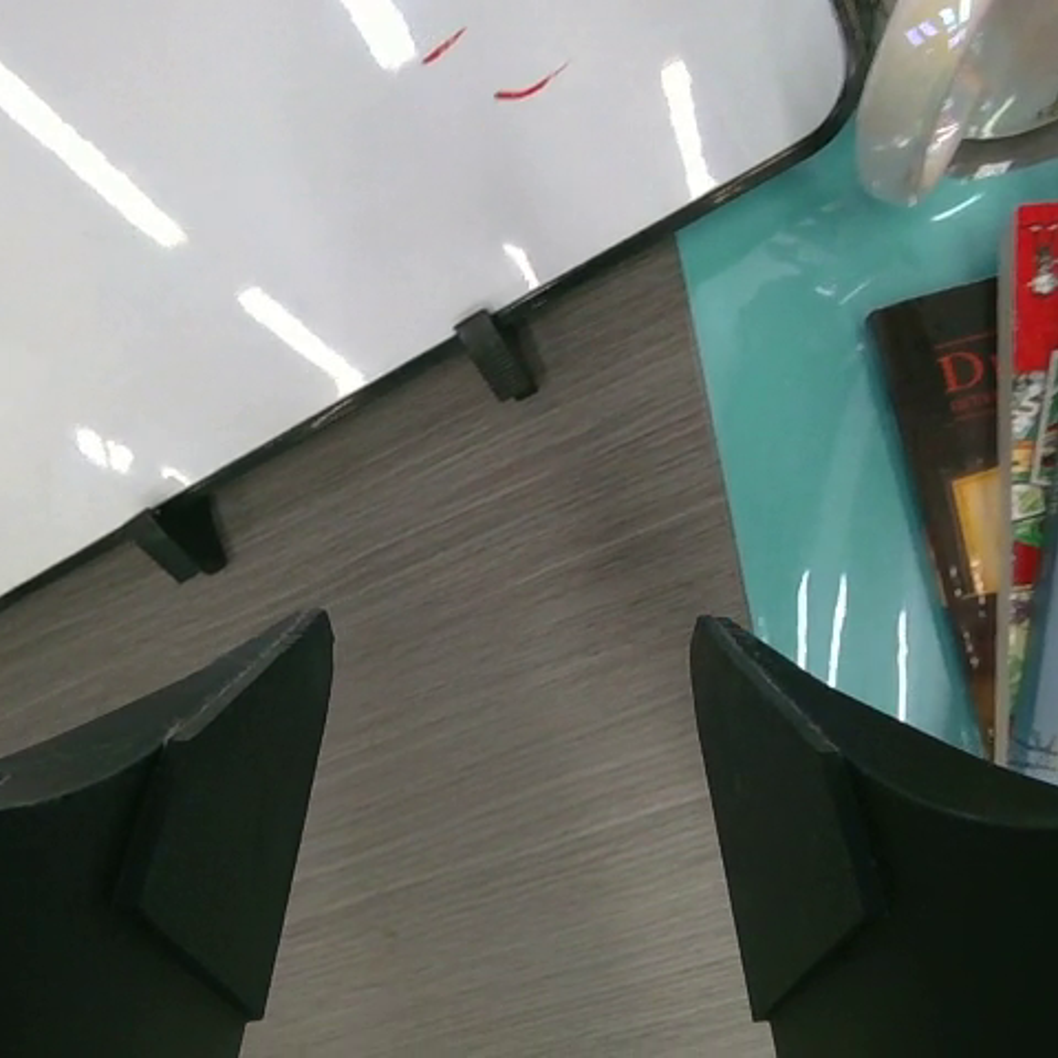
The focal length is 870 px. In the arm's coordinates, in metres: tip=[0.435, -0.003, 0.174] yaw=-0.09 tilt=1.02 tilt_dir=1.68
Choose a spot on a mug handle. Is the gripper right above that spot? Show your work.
Mug handle: at (920, 100)
Spot straight below the gripper: (652, 633)
Offset right in the image ~ 0.080 m
Offset up in the image ~ 0.126 m
Image right, in the arm's axes = (cos(yaw), sin(yaw)) = (cos(-0.09), sin(-0.09)) = (0.996, -0.090)
Image up, in the arm's axes = (-sin(yaw), cos(yaw)) = (0.090, 0.996)
Move = offset right * image right + offset up * image up = 0.080 * (0.996, -0.090) + 0.126 * (0.090, 0.996) = (0.091, 0.118) m
New position = tip + move = (0.435, -0.003) + (0.091, 0.118) = (0.526, 0.115) m
Length of the move = sqrt(0.091**2 + 0.118**2) = 0.149 m
Lined up (within 0.02 m)? 0.149 >= 0.02, so no
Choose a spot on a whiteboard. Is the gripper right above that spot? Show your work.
Whiteboard: at (126, 232)
Spot straight below the gripper: (652, 633)
Offset right in the image ~ -0.160 m
Offset up in the image ~ 0.130 m
Image right, in the arm's axes = (cos(yaw), sin(yaw)) = (cos(-0.09), sin(-0.09)) = (0.996, -0.090)
Image up, in the arm's axes = (-sin(yaw), cos(yaw)) = (0.090, 0.996)
Move = offset right * image right + offset up * image up = -0.160 * (0.996, -0.090) + 0.130 * (0.090, 0.996) = (-0.148, 0.144) m
New position = tip + move = (0.435, -0.003) + (-0.148, 0.144) = (0.287, 0.141) m
Length of the move = sqrt((-0.148)**2 + 0.144**2) = 0.206 m
Lined up (within 0.02 m)? 0.206 >= 0.02, so no
